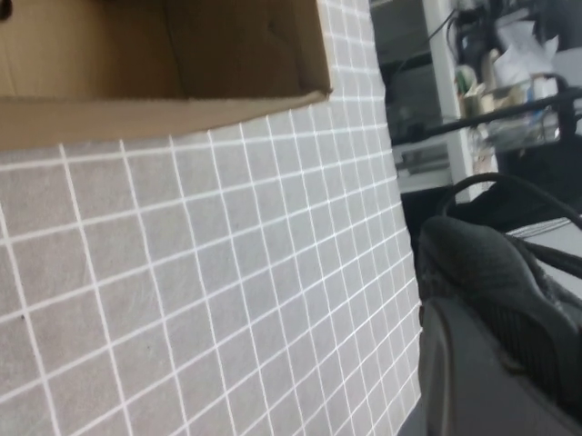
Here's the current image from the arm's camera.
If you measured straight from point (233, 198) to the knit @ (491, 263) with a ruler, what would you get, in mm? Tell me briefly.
Roughly 377 mm.
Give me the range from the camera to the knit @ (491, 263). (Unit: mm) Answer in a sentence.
It's 116 mm away.
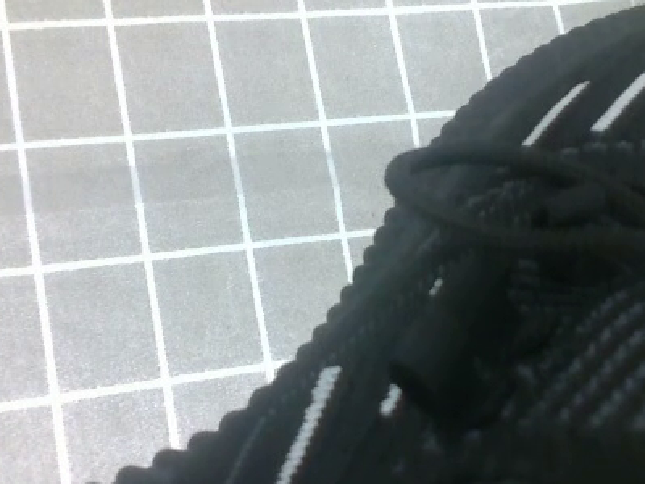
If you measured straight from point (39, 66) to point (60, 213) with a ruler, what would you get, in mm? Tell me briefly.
Roughly 60 mm.
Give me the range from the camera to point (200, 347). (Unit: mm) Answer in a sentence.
It's 374 mm away.
